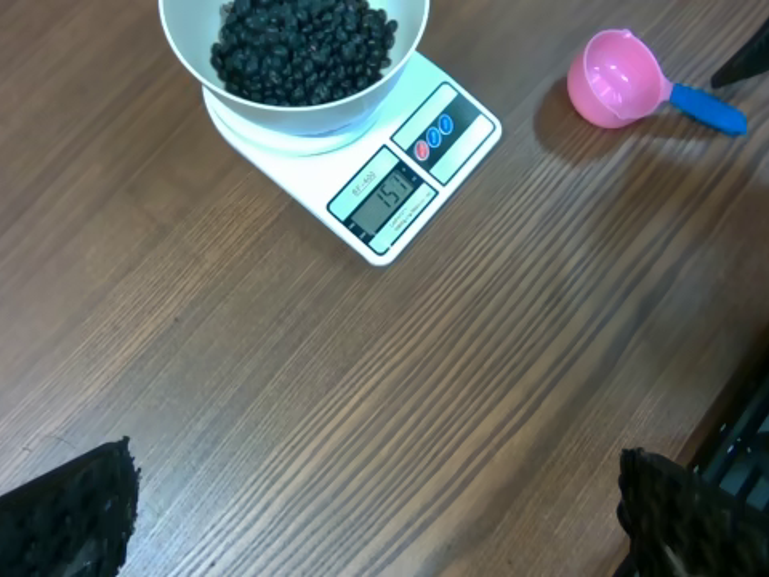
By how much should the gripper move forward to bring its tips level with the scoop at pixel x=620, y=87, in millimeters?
375
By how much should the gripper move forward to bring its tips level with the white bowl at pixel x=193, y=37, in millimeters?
309
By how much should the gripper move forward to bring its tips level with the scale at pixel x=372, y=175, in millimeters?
311
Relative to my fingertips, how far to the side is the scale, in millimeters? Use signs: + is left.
+13
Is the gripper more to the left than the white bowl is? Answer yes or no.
No
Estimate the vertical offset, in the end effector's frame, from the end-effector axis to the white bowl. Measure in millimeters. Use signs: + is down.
-71
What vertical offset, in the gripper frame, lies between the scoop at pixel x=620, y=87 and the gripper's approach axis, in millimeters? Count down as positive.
-35
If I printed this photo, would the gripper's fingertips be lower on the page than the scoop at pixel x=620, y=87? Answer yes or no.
Yes
